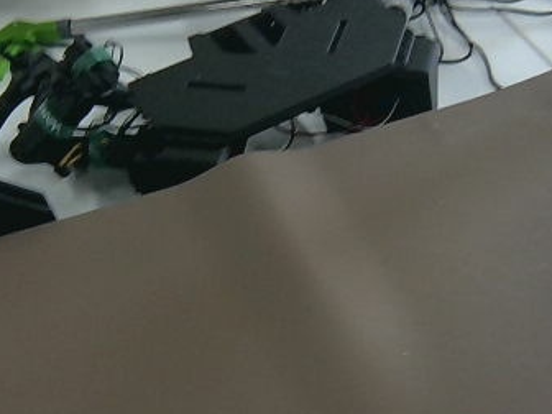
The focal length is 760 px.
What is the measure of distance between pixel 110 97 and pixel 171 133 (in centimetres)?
10.4

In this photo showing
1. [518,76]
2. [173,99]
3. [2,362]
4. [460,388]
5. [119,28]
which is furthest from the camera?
[119,28]

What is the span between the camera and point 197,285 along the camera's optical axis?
1.795 feet

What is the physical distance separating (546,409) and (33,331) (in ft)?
1.133

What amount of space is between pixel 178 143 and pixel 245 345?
0.227 metres

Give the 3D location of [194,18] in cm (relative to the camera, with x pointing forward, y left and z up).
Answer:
(100.2, 10.4, 24.1)

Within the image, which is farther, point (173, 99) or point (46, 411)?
point (173, 99)

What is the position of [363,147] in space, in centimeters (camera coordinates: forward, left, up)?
(63.4, -7.3, 4.9)

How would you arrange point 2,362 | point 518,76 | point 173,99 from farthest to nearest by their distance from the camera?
point 518,76, point 173,99, point 2,362

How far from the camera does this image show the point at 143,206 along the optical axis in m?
0.619

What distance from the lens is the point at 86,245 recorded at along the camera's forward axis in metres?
0.595

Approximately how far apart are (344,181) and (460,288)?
14.1 cm

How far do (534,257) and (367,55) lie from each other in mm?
266

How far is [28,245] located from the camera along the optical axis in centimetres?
60.3

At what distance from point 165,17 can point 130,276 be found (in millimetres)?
547

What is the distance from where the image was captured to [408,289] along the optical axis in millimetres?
517

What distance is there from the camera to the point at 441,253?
0.537m

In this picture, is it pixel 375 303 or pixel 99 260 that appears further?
pixel 99 260

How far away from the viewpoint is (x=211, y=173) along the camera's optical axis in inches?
25.01

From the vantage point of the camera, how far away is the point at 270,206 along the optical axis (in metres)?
0.593

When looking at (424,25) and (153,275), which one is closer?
(153,275)

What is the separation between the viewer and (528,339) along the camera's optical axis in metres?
0.473

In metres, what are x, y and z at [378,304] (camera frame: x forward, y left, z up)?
(0.511, -0.069, -0.066)
